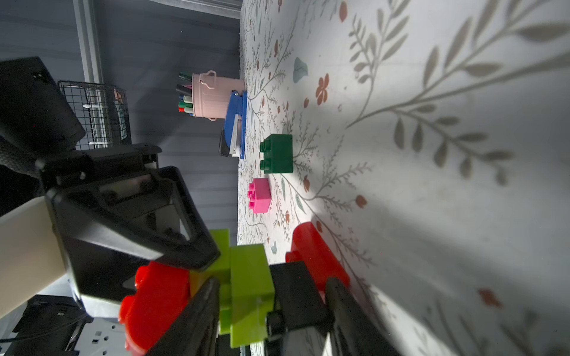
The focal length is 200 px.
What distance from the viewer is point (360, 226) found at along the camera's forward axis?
0.09 metres

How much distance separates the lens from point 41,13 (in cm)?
47.0

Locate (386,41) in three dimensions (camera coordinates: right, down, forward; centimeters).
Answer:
(4.1, -4.6, 7.4)

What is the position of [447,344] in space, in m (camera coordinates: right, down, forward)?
(0.048, 0.044, 0.055)

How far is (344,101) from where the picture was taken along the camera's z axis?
98 mm

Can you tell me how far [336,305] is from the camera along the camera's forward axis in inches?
3.12

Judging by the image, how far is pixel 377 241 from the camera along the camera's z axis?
79 millimetres

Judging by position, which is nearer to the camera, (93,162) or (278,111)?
(93,162)

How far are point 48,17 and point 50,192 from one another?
0.66 meters

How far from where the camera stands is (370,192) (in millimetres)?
82

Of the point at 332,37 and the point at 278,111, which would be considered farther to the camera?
the point at 278,111

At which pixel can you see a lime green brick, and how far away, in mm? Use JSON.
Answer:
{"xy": [249, 289], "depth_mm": 85}

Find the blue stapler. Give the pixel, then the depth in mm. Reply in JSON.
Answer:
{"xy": [236, 126], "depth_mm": 428}

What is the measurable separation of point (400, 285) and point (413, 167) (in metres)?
0.04

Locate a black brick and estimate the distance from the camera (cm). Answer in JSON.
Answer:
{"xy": [296, 293], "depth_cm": 8.6}

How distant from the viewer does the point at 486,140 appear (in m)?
0.05

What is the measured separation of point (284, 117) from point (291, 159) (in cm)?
4.0

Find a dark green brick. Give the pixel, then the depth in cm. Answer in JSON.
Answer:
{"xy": [278, 153], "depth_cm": 16.7}

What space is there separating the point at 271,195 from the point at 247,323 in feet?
0.49

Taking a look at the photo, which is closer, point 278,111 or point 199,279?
point 199,279

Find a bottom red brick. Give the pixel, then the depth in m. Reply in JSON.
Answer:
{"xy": [318, 256], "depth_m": 0.108}

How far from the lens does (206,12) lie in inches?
21.75
